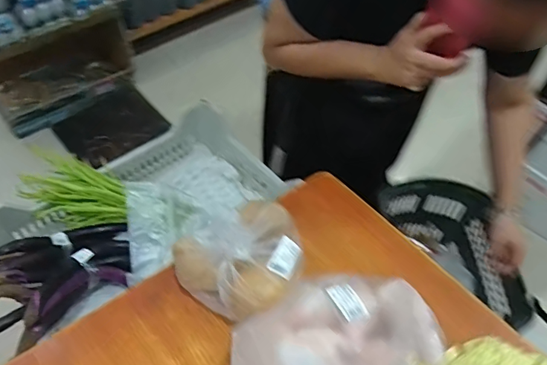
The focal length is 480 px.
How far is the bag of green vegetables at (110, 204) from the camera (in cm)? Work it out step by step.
Endpoints: (38, 152), (176, 241)
Real size ≈ 31.5 cm
Size in pixels = √((176 - 38)² + (241 - 152)²) = 164 px
Distance = focal length · real size / size in pixels = 480 · 31.5 / 164 = 92.2 cm
